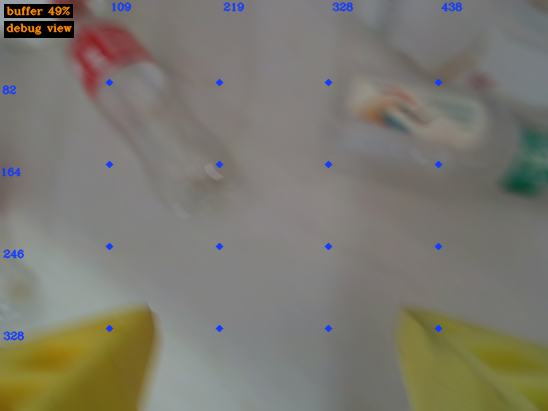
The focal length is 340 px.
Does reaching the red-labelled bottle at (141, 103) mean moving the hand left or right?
left

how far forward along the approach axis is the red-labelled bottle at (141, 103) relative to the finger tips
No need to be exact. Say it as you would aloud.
nineteen centimetres

